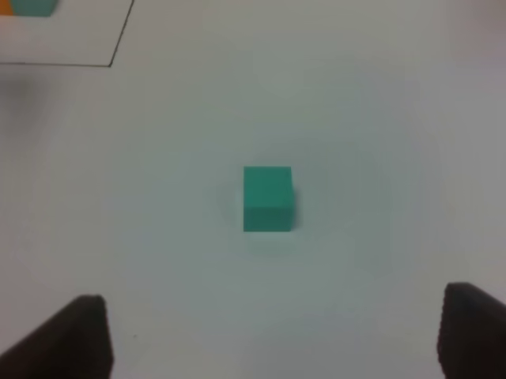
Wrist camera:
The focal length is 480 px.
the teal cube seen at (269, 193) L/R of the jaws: right
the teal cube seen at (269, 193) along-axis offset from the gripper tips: 10 in
